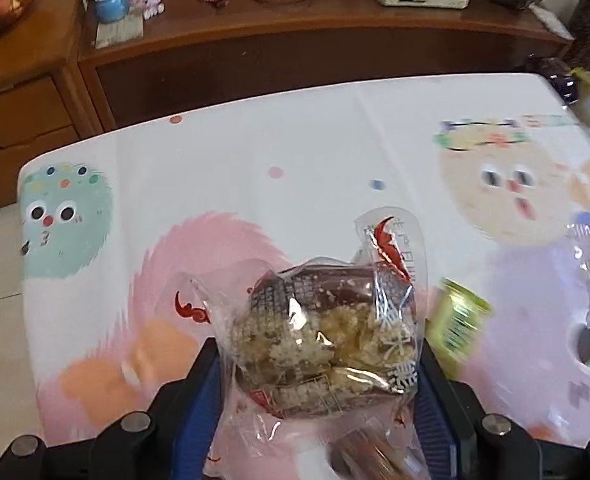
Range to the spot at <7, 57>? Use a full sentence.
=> Looking through the camera, the spot at <7, 57> is about 63.3 cm away.
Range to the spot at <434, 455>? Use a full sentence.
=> Looking through the camera, the spot at <434, 455> is about 7.8 cm away.
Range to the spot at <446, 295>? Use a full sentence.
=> Looking through the camera, the spot at <446, 295> is about 28.1 cm away.
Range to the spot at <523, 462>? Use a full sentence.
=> Looking through the camera, the spot at <523, 462> is about 5.8 cm away.
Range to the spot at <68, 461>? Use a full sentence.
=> Looking through the camera, the spot at <68, 461> is about 6.3 cm away.
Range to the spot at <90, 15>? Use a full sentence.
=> Looking through the camera, the spot at <90, 15> is about 84.6 cm away.
